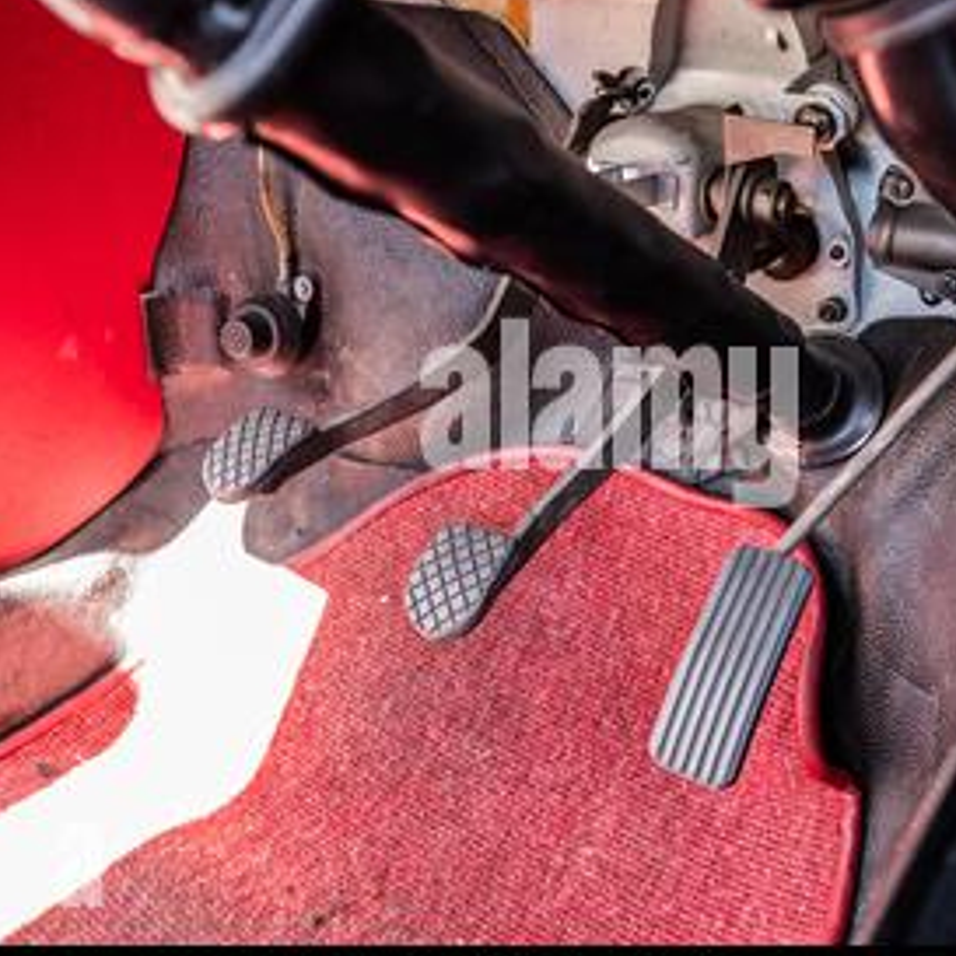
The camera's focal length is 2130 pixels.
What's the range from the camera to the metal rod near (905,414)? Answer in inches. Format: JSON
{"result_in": 37.0}

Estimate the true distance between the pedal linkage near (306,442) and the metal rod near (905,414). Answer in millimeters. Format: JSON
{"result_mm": 438}

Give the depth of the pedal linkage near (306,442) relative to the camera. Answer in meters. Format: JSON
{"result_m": 1.251}

